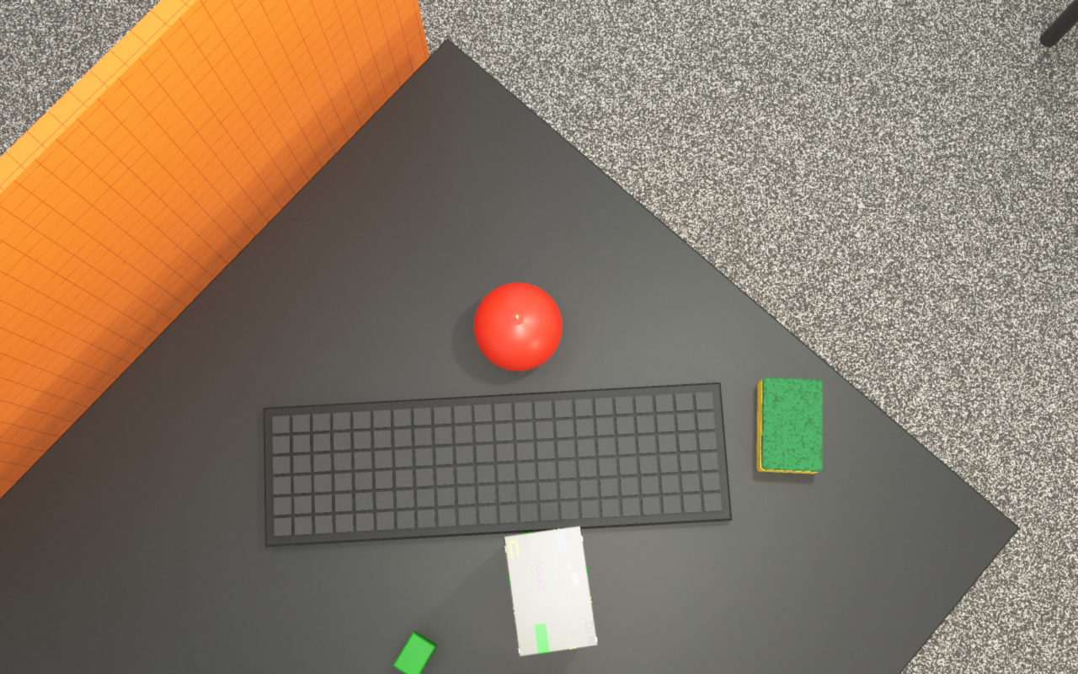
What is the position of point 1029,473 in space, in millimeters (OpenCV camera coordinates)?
(749, 208, 1867)

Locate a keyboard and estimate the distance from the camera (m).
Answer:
(494, 464), 1.146 m

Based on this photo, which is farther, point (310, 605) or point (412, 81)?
point (412, 81)

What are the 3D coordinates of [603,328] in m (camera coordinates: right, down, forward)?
(0.062, -0.008, 1.183)

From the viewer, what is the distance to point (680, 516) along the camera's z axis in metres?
1.137

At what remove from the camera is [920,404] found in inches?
74.24

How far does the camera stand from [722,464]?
3.759 feet

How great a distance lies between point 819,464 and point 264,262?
1.853ft

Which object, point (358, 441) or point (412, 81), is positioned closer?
point (358, 441)

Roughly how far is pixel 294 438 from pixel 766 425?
0.441 m

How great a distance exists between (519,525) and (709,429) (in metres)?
0.200

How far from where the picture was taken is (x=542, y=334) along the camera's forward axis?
111.2 cm

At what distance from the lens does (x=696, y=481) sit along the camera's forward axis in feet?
3.740

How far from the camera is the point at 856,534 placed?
3.767 ft

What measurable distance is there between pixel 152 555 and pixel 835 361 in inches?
44.35

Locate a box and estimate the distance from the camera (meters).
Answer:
(550, 591), 0.975 meters

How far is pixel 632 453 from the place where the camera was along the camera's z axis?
114.5cm

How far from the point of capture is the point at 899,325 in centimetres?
190.8
